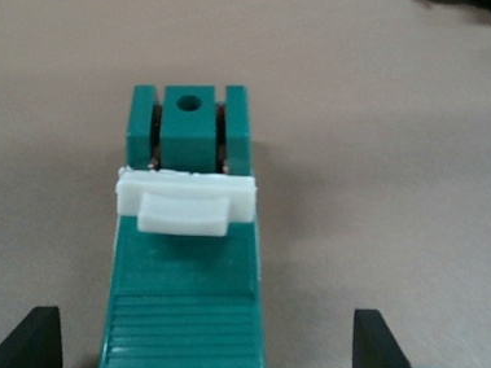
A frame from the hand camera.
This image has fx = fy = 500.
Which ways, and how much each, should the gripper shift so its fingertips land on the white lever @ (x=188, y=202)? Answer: 0 centimeters left, 5 centimeters up and 2 centimeters back.
